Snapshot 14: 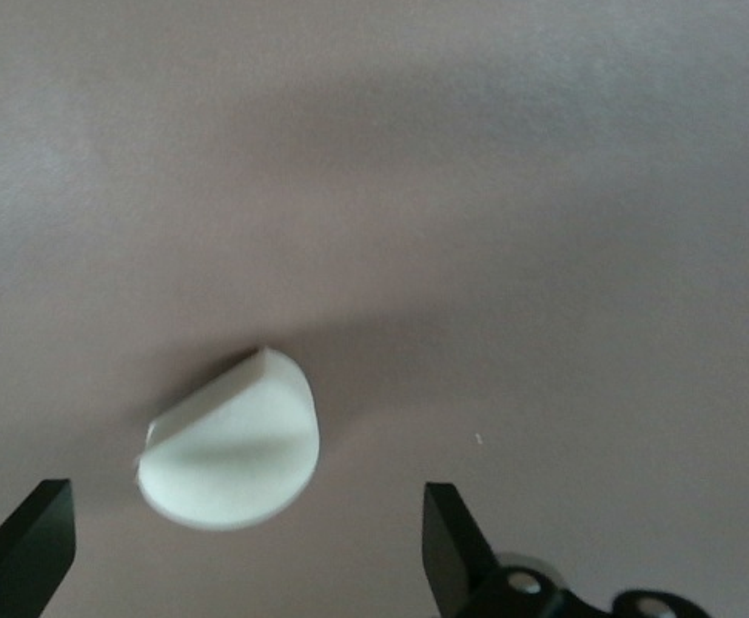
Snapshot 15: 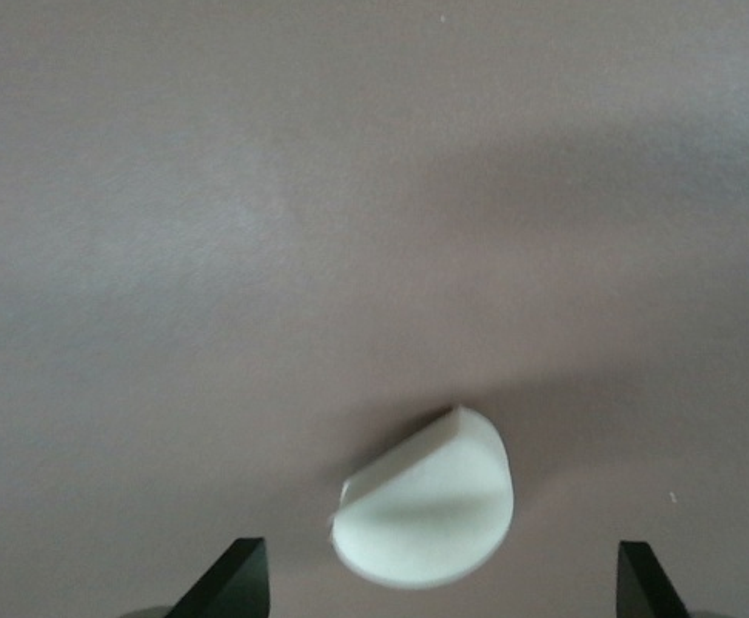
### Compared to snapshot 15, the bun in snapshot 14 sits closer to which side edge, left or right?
Left.

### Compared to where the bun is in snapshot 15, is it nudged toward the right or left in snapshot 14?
Left.

